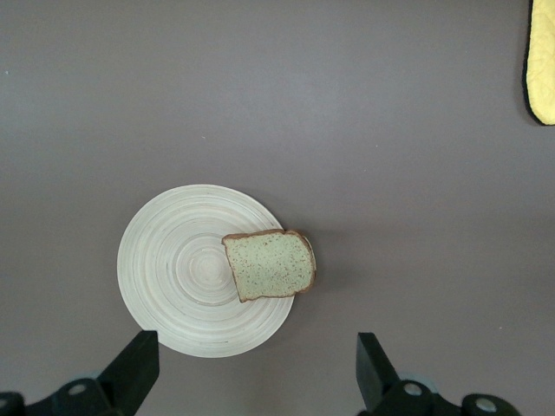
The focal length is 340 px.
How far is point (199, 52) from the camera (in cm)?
52.5
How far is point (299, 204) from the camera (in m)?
0.563
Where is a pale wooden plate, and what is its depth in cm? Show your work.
Location: (173, 276)
Edges: (187, 185), (217, 357)
Span in the image = √((217 − 187)² + (357 − 185)²) = 175 px
Actual span ≈ 30.6 cm
Depth = focal length × actual span / span in the image = 340 × 30.6 / 175 = 59.5 cm
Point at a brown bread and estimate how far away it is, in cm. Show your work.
Location: (270, 263)
Edges: (266, 230), (274, 297)
Span in the image = √((274 − 266)² + (297 − 230)²) = 67 px
Actual span ≈ 11.3 cm
Depth = focal length × actual span / span in the image = 340 × 11.3 / 67 = 57.3 cm
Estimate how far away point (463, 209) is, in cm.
54.9
